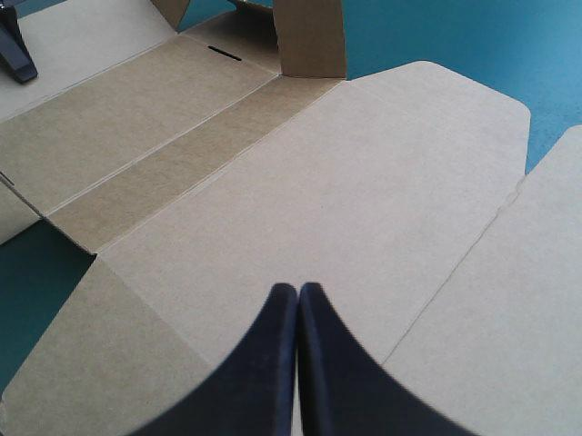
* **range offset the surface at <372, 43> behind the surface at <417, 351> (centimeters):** 27
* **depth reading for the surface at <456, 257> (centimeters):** 31
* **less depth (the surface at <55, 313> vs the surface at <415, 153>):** surface at <55, 313>
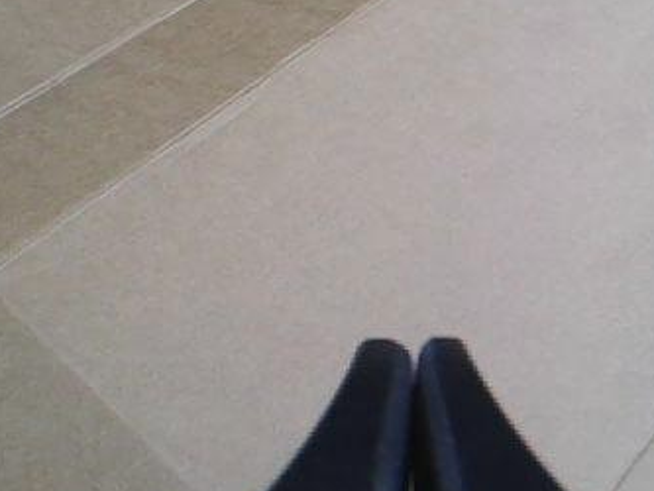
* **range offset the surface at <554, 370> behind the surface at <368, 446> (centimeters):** 20
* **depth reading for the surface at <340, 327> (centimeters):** 31
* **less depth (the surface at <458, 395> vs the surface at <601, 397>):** surface at <458, 395>
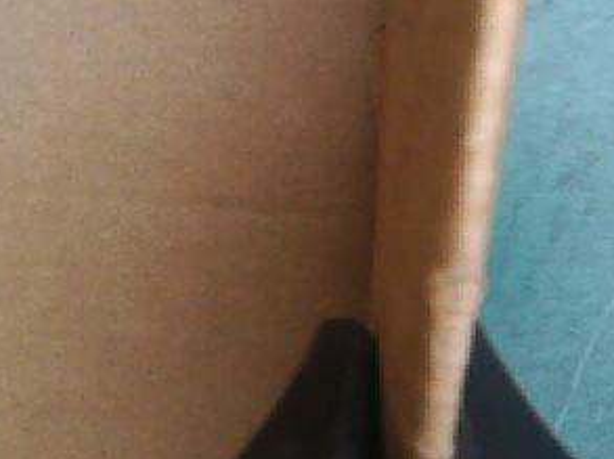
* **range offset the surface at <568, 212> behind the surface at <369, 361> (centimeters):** 6
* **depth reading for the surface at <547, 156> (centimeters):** 17
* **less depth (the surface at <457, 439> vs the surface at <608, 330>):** surface at <457, 439>
